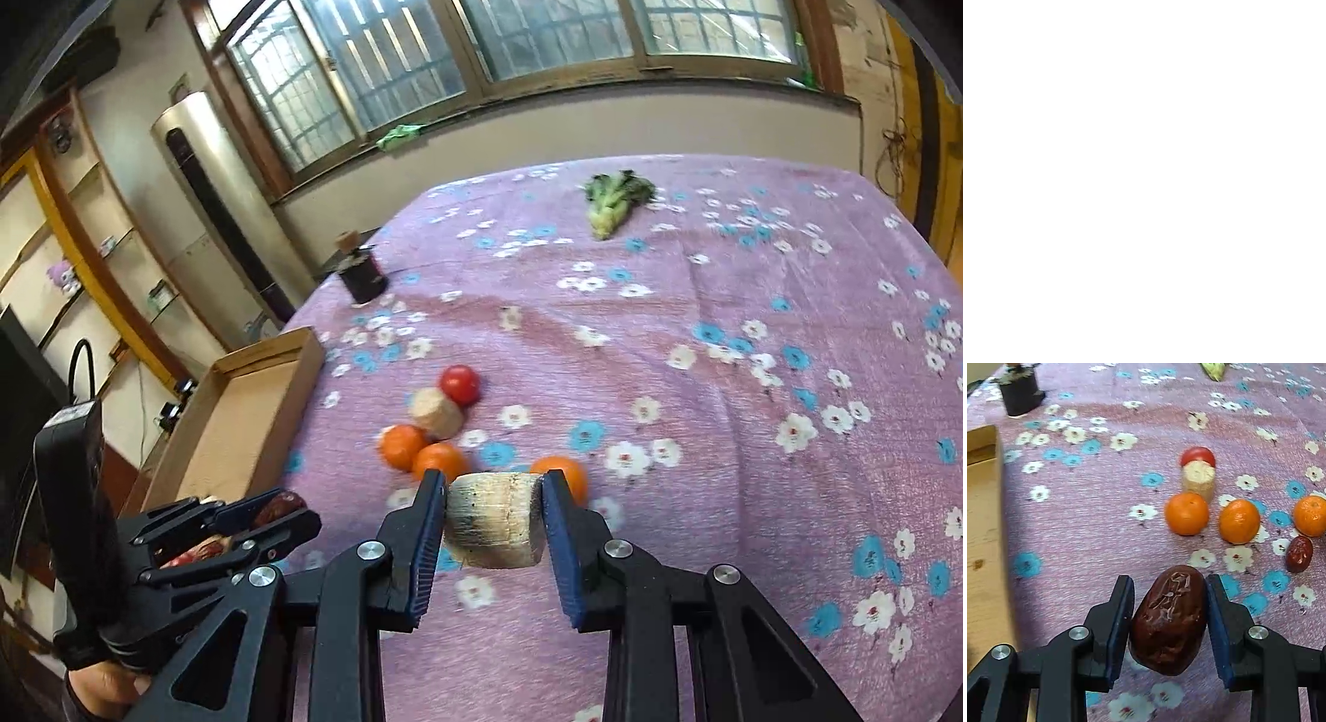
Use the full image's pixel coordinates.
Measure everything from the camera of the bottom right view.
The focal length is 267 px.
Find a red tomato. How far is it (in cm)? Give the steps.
Pixel: (1198, 456)
Opposite edges: (1180, 456), (1214, 457)
Size in pixels = sqrt((1214 - 1180)**2 + (457 - 456)**2) = 34 px
Physical size ~ 3.1 cm
Distance = focal length * physical size / size in pixels = 267 * 3.1 / 34 = 24.3 cm
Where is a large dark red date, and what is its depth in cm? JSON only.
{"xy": [1169, 620], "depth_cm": 9.5}
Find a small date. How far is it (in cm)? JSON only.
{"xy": [1300, 554], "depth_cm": 18.1}
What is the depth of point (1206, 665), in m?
0.145
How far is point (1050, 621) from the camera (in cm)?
15.6
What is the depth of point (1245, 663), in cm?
6.9
